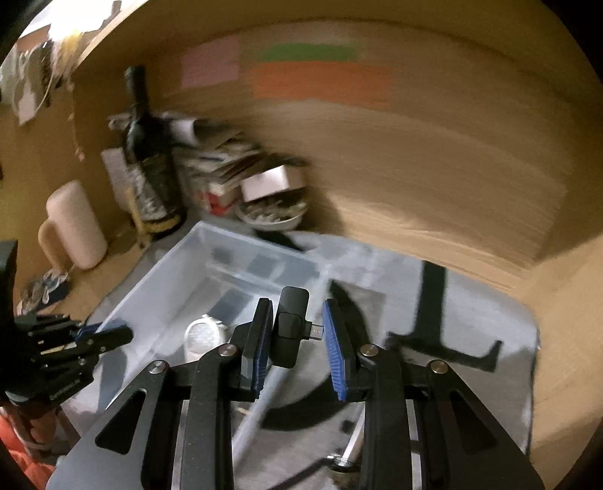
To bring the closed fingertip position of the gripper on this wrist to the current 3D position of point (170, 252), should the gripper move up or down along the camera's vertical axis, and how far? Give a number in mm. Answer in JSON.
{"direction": "up", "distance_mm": 34}

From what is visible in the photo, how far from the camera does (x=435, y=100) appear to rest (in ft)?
0.696

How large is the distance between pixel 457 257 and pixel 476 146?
0.185 metres

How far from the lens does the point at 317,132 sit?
31.7 centimetres

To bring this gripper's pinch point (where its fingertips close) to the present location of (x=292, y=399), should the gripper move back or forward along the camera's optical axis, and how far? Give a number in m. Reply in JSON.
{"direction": "forward", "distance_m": 0.058}

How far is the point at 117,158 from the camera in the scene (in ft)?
1.010

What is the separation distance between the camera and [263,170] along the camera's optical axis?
1.045 ft

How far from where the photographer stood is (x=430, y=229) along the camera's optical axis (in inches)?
12.69

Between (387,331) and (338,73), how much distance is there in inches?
13.25

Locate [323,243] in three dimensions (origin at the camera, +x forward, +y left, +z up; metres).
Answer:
(0.344, -0.041, 0.010)

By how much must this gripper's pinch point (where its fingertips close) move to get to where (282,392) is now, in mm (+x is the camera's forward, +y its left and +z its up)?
(63, 14, -99)

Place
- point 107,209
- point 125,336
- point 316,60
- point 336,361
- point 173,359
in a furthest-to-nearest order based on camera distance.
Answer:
point 107,209
point 316,60
point 173,359
point 125,336
point 336,361

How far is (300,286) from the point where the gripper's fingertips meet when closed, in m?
0.126

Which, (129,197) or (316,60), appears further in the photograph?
(129,197)

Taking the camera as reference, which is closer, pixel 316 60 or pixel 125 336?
pixel 125 336

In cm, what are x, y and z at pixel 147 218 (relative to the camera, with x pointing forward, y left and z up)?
(29.0, 21.7, 4.7)

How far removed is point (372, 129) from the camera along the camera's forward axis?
0.279m

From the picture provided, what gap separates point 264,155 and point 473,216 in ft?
1.176

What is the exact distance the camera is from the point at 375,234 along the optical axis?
0.375 metres

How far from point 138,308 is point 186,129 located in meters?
0.231

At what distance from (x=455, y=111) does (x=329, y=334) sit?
0.308 metres

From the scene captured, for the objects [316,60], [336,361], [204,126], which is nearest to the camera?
[336,361]

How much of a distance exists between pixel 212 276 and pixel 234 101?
0.972 ft

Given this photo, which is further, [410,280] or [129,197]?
[129,197]

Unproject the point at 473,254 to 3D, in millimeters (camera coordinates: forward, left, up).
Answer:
(303, -293, -8)

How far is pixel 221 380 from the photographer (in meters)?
0.062

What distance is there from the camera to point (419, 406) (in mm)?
58
